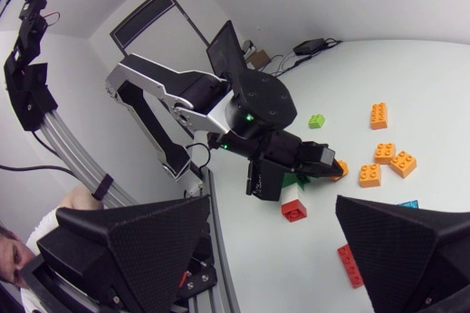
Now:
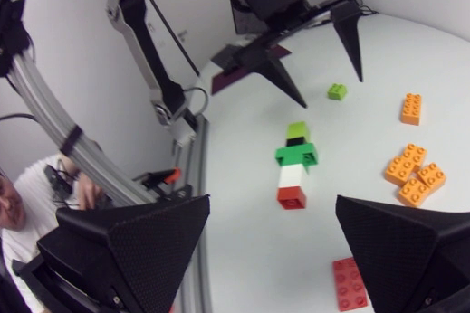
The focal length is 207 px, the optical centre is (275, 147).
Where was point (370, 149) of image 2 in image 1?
[350, 158]
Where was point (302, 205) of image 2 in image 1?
[304, 215]
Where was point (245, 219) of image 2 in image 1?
[259, 239]
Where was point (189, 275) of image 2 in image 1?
[218, 295]
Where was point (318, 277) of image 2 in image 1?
[329, 266]
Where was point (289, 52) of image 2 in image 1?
hidden
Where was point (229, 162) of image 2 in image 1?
[237, 199]
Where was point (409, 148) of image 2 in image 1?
[379, 147]
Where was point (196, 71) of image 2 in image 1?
[189, 132]
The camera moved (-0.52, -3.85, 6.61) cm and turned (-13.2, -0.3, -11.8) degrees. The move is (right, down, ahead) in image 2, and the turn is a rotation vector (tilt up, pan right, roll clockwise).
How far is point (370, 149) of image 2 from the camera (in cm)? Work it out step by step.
In image 1: (350, 158)
Lens distortion: too large to triangulate
Depth by eye: about 29.8 cm
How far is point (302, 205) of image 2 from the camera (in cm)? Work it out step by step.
In image 1: (304, 215)
Lens distortion: small
With the camera's turn undone = (304, 215) rotated by (13.2, 0.3, 11.8) degrees = (295, 170)
Shift in y = 170 - 205 = -35 px
Pixels from centre = 170 - 147 = 23 px
Depth = (focal length * move down - pixels from centre * move ahead) / shift = (207 * (-3.85) - 23 * 6.61) / (-35) = (-796.95 - 152.03) / (-35) = -948.98 / (-35) = 27.1 cm
